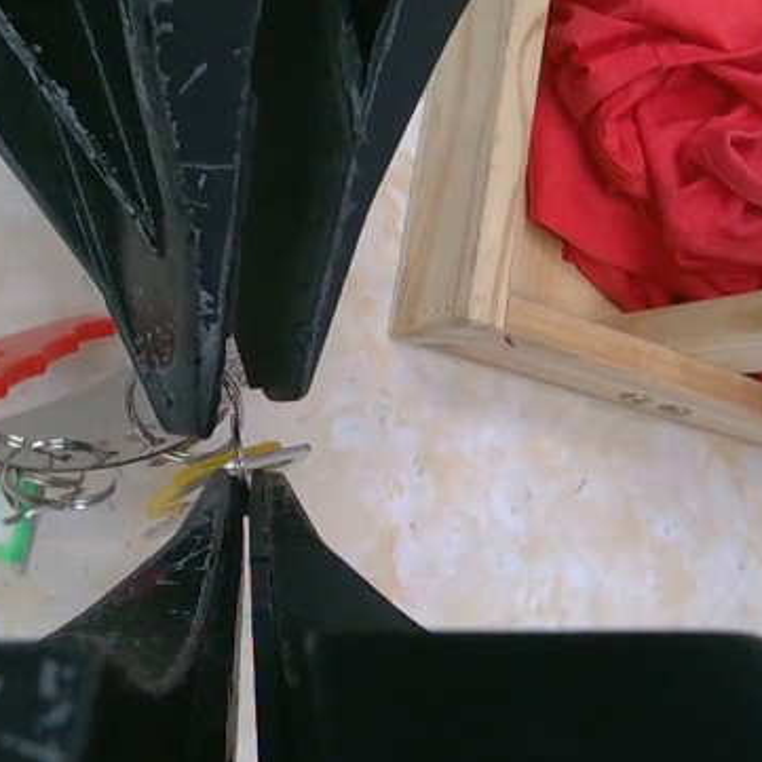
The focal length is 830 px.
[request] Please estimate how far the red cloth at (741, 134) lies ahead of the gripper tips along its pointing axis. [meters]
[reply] Roughly 0.189 m.
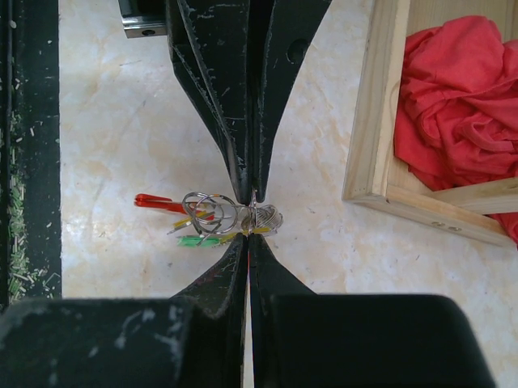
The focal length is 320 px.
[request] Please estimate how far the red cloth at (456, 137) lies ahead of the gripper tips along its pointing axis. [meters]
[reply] Roughly 0.174 m.
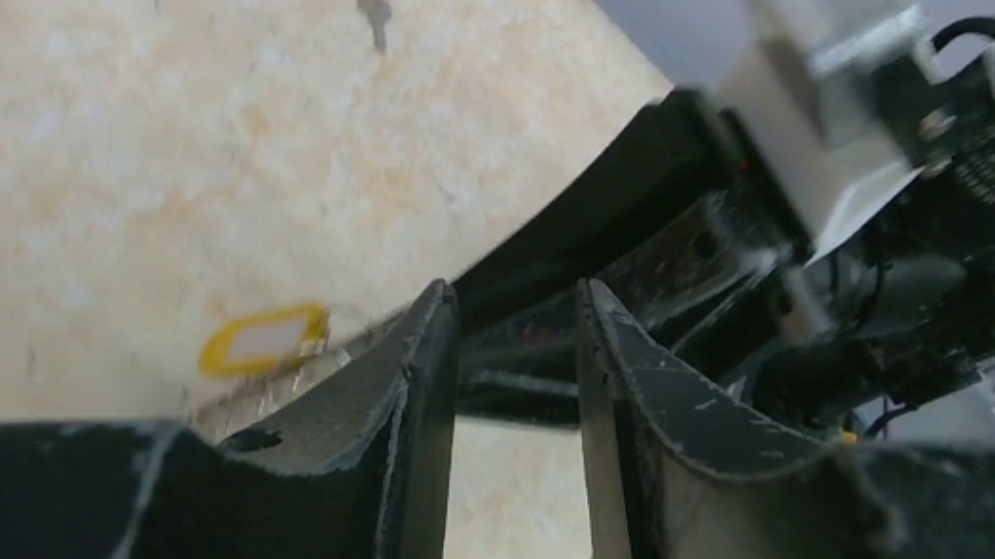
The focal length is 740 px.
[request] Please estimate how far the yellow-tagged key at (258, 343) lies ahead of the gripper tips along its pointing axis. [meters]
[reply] Roughly 0.076 m.
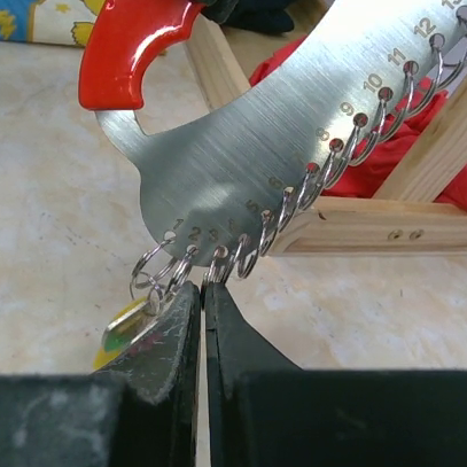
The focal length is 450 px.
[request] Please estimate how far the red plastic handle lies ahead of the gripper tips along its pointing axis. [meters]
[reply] Roughly 0.052 m.
